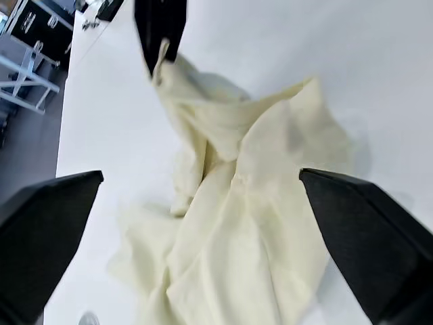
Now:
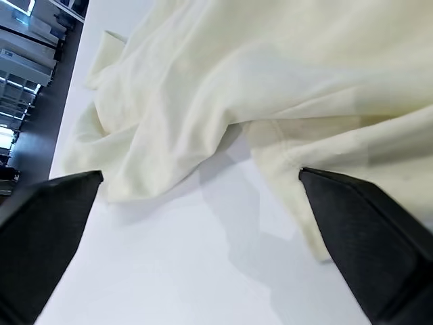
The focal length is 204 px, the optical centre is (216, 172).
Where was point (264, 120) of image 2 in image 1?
hidden
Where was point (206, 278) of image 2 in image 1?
out of view
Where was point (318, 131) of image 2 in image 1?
hidden
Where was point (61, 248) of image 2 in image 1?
on the gripper
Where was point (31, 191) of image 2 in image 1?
on the gripper
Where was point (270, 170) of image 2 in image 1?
hidden
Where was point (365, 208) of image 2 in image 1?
on the gripper
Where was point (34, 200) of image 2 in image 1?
on the gripper
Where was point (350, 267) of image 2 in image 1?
on the gripper
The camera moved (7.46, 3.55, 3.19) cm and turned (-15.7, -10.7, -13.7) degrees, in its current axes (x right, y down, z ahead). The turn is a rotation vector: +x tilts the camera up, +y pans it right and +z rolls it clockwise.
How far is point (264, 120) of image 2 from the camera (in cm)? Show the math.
Same point in image 1: hidden, so can't triangulate
Estimated depth ≈ 11.3 cm
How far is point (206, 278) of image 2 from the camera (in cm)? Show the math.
Same point in image 1: out of view, so can't triangulate
Estimated depth ≈ 13.6 cm
